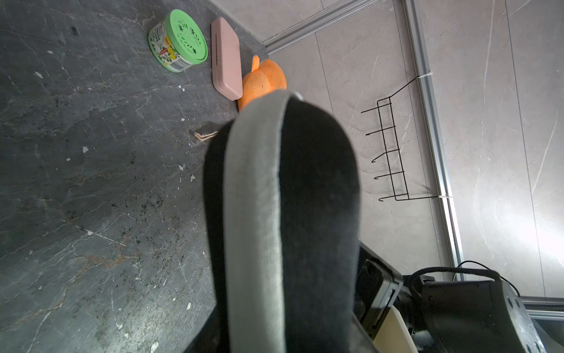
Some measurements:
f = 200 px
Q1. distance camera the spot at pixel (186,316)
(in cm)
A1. The depth is 26.5 cm.

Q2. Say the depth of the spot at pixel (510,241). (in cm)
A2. About 61.3 cm from the camera.

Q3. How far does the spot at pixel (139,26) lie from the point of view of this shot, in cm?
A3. The spot at pixel (139,26) sits about 28.2 cm away.

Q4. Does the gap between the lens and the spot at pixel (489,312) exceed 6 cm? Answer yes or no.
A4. yes

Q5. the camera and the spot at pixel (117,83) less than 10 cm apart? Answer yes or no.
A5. no

